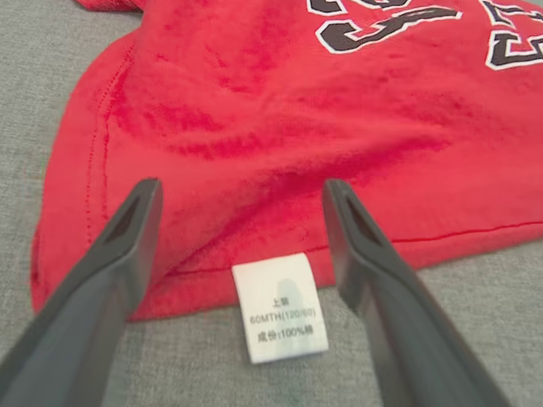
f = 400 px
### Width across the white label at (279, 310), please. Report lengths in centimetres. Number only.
2.5

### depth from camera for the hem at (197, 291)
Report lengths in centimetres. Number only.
13.2

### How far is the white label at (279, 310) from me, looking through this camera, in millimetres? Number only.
126

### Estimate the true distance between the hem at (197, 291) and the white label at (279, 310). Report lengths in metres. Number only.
0.027

